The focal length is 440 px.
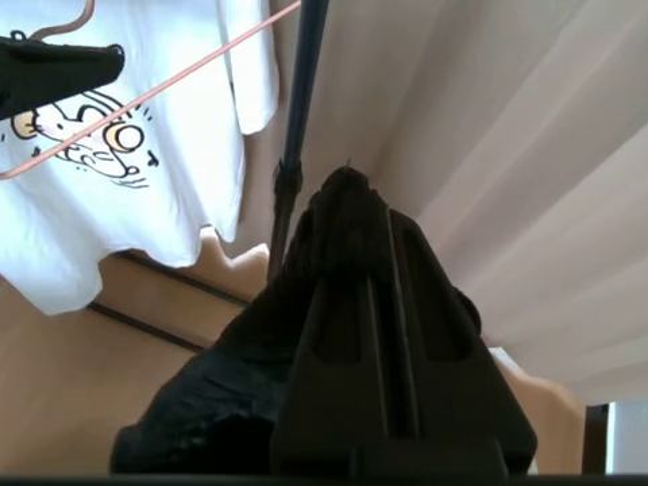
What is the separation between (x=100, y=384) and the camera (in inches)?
43.22

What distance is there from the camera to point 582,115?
1.691 ft

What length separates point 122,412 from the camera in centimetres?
107.8

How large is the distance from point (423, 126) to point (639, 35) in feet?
0.95

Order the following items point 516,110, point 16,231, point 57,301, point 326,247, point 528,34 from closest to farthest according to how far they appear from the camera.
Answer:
point 326,247 < point 528,34 < point 516,110 < point 16,231 < point 57,301

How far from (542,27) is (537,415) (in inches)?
46.49

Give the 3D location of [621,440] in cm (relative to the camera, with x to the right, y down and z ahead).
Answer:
(79.6, 52.9, 112.1)

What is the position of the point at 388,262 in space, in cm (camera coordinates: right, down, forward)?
(1.5, 0.4, 10.1)

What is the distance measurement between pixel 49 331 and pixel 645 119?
130.7 cm

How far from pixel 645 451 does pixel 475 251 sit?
2.425 ft

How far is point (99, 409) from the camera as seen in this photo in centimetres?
107.1

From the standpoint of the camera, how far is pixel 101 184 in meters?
0.68

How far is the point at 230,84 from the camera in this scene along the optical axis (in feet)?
1.93

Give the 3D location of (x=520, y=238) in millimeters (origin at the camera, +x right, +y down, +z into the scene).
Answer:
(329, -9, 715)

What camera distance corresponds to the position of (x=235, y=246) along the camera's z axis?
122.4cm

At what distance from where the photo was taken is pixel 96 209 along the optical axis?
76.6 cm

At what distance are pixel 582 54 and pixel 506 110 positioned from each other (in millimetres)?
98

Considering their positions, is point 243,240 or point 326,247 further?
point 243,240

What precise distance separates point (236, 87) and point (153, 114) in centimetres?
11.4

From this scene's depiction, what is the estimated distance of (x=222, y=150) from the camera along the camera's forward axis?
0.71m

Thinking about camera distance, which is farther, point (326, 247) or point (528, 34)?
point (528, 34)

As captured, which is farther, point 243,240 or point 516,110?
point 243,240

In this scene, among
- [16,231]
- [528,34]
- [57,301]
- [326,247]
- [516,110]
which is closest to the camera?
[326,247]
